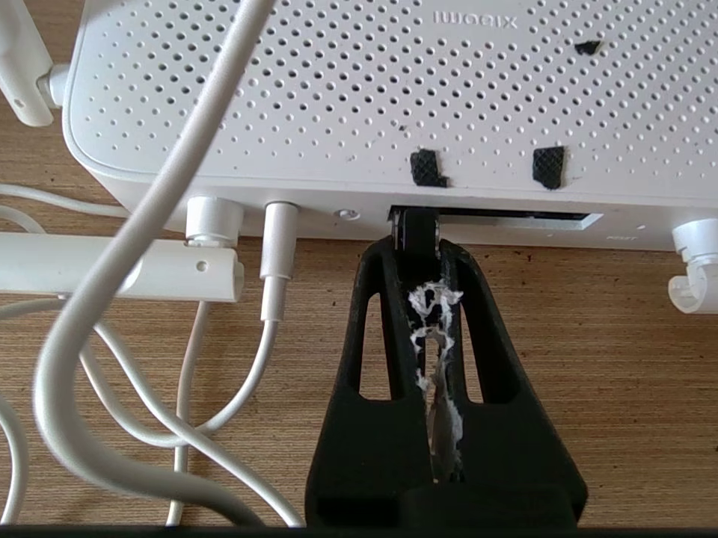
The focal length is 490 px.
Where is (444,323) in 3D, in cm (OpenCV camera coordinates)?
(1.7, 1.1, 9.7)

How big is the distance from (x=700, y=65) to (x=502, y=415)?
0.11m

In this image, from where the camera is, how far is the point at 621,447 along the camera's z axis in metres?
0.13

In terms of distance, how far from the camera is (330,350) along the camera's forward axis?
13.6 cm

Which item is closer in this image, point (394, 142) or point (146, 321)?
point (394, 142)

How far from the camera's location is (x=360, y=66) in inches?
4.70

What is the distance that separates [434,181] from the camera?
112mm

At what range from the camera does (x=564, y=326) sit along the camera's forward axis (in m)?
0.14

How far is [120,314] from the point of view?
135mm

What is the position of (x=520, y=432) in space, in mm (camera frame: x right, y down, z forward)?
(25, 25, 75)

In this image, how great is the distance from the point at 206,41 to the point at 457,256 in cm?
8.1

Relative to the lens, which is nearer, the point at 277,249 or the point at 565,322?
the point at 277,249

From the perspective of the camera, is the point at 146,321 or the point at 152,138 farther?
the point at 146,321

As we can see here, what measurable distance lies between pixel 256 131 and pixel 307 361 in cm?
6.1

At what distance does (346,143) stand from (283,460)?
0.08 metres

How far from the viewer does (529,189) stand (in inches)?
4.46

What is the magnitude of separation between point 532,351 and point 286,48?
0.343ft

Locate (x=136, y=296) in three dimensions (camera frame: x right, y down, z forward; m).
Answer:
(-0.052, 0.006, 0.114)

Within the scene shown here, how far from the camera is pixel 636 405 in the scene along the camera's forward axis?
5.29 inches

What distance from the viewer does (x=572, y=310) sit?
0.14m

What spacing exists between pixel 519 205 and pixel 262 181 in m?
0.06
